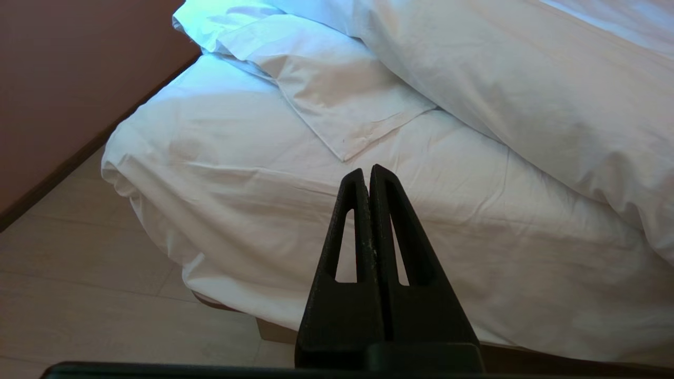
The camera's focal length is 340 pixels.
<question>In three-dimensional space, how far apart are the spot at pixel <553, 118> and the spot at pixel <31, 129>? I need it in millimeters. Format: JSON</question>
<answer>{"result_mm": 1420}</answer>
<question>In three-dimensional space, how far apart are the spot at pixel <50, 87> and the spot at pixel <494, 289>? I need it in millimeters. Format: JSON</question>
<answer>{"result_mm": 1435}</answer>
<question>In three-dimensional space, how far apart are the spot at pixel <47, 207> and the spot at pixel <35, 113>? I need it in millimeters. Format: JSON</question>
<answer>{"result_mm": 302}</answer>
<question>Looking at this photo, what's the depth of the spot at pixel <494, 289>? I need it in millimeters. Format: JSON</question>
<answer>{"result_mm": 465}</answer>
<question>Work out how far the spot at pixel <31, 129> is from the camera's viewpoint. I need it in millimeters. Format: JSON</question>
<answer>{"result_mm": 1090}</answer>
<question>Of the spot at pixel <47, 207> and the spot at pixel <553, 118>, which sits deeper in the scene? Format: JSON</question>
<answer>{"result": "spot at pixel <47, 207>"}</answer>
